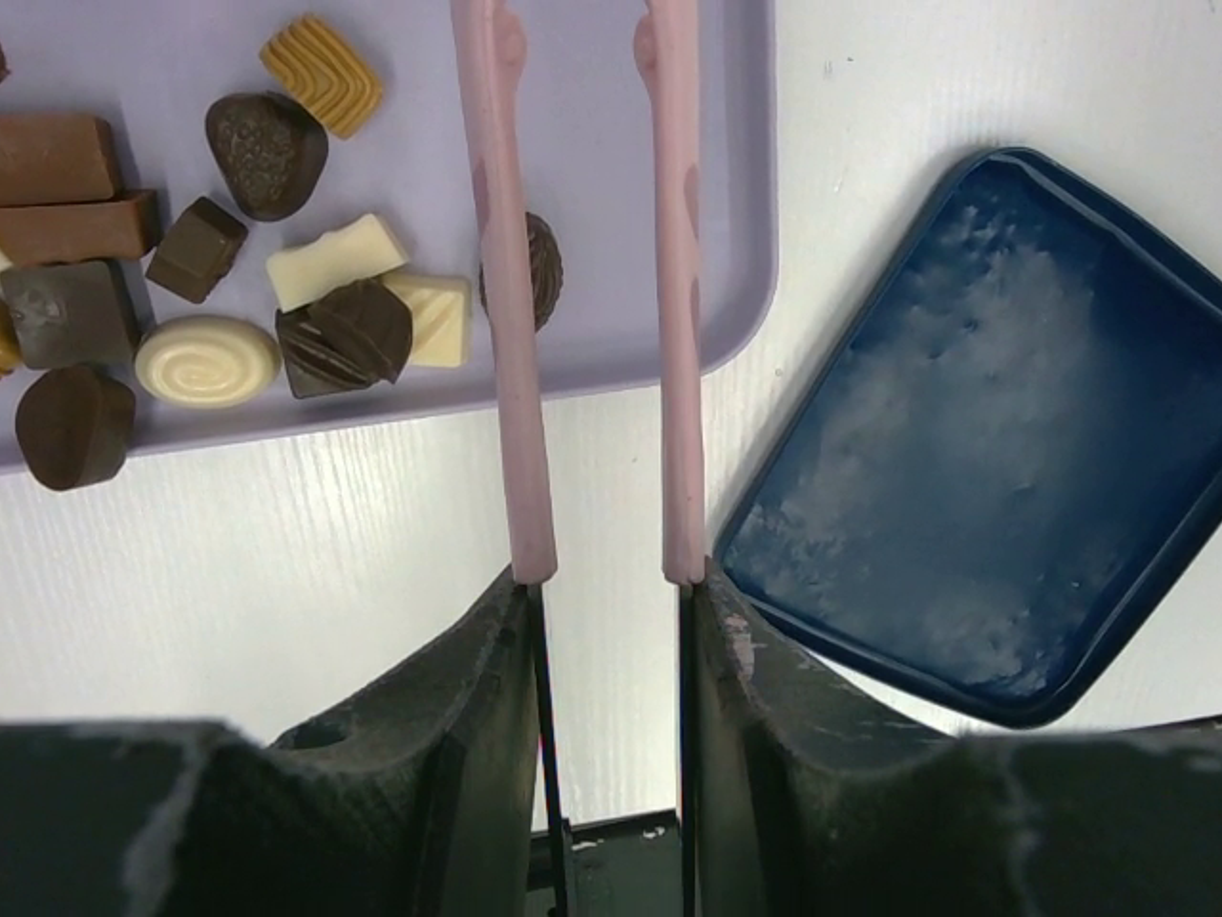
**Question:** Is the chocolate at <209, 360> small enough across to fit a 1 cm opening?
**Answer:** No

**Question:** How much distance lies between the lilac tray at <146, 58> and the chocolate at <209, 360>, point to point, in cm? Leave out the unit.
**Answer:** 8.0

**Question:** what is distance of the chocolate at <209, 360> to the camera
In cm, please. Leave out the unit.
**Answer:** 23.3

